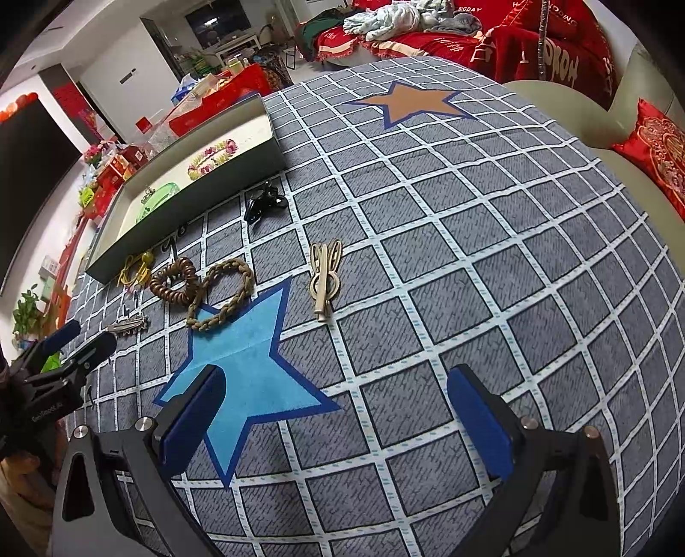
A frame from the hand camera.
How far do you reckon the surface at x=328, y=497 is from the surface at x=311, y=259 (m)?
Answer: Somewhere around 0.141 meters.
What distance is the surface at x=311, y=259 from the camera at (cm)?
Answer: 16.9 centimeters, roughly.
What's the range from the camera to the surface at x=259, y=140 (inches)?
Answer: 10.7 inches, roughly.
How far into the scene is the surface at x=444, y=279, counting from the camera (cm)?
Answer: I'd estimate 14.0 centimeters.
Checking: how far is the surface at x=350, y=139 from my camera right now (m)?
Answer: It's roughly 0.228 meters from the lens.
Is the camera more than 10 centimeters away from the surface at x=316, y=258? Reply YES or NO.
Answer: YES.
